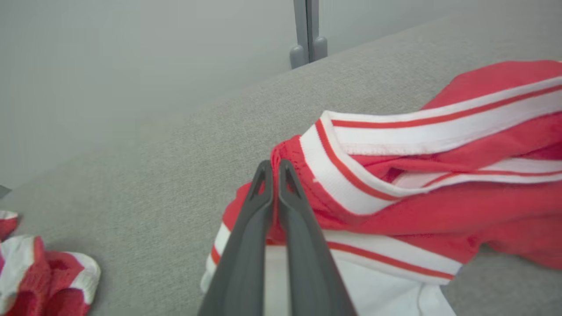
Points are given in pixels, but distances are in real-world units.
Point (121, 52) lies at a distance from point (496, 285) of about 64 centimetres.
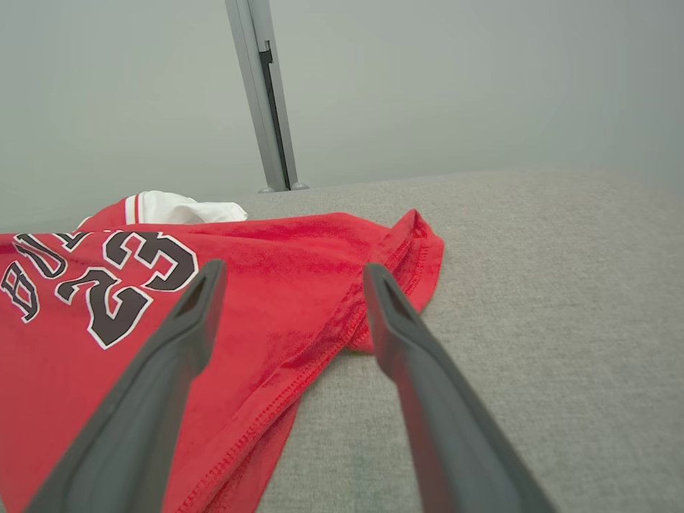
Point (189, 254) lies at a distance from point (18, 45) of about 67 centimetres.
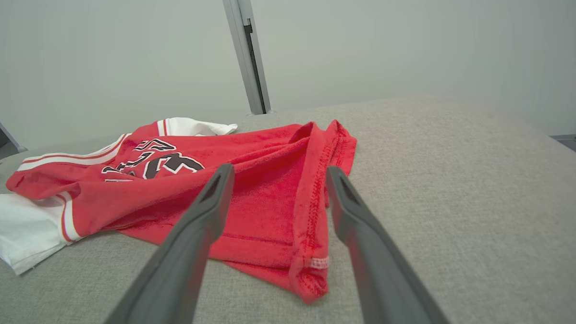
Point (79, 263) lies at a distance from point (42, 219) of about 7 centimetres.
